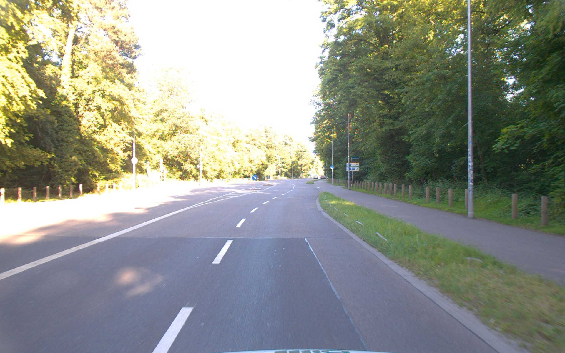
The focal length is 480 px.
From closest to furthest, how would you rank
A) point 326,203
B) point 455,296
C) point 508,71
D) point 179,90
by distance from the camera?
point 455,296, point 508,71, point 326,203, point 179,90

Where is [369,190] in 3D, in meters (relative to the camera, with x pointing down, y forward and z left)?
(1.33, 40.02, -6.95)

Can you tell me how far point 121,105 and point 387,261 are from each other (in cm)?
3863

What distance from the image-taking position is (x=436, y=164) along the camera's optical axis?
27.2 metres

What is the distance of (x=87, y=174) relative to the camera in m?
41.2

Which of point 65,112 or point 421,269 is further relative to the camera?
point 65,112

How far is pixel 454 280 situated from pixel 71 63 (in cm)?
3835

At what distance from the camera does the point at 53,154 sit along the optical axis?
3607 cm

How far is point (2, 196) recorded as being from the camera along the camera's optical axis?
29.6 m

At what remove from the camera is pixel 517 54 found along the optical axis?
16412 mm

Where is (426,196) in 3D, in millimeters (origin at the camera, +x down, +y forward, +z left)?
(1066, 23595, -6932)

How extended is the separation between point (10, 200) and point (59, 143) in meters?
7.74

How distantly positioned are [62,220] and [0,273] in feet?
29.7

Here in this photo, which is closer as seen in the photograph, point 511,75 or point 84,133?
point 511,75

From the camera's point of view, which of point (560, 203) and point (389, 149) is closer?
point (560, 203)

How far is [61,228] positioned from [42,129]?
78.0 ft

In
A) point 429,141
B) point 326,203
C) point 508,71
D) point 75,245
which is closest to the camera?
point 75,245

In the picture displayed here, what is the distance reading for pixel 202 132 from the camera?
71451 mm

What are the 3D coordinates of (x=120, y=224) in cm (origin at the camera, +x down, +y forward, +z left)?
(152, 1501, 526)

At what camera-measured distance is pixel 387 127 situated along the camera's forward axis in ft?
107

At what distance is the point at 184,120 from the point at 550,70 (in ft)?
195

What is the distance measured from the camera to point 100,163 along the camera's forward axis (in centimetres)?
4203

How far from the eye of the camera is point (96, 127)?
41.7 metres
